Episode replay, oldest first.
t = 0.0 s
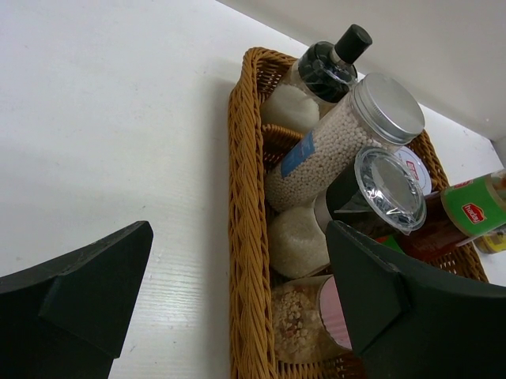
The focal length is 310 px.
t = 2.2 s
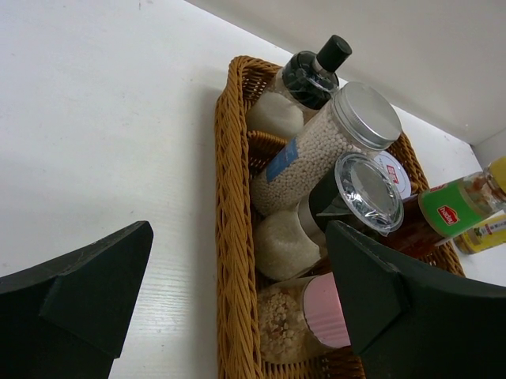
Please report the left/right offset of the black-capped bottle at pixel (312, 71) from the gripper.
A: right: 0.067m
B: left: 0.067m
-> A
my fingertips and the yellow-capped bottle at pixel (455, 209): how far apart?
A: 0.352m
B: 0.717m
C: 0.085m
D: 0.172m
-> D
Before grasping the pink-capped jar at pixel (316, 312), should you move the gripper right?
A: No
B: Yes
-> B
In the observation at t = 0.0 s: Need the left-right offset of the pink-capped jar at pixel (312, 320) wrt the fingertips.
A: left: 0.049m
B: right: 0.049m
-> B
